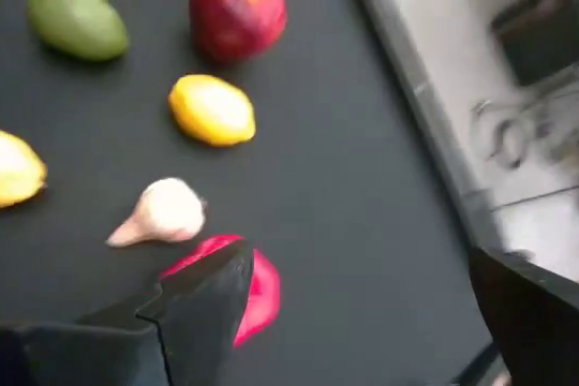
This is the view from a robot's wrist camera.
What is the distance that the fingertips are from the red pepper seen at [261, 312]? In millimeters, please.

Around 147 mm

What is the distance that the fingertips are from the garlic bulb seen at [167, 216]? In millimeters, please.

Around 189 mm

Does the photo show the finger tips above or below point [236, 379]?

Above

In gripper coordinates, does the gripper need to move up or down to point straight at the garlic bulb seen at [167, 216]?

Down

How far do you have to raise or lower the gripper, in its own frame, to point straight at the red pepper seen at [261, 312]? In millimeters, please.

Down by 98 mm

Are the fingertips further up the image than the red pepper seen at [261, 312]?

Yes

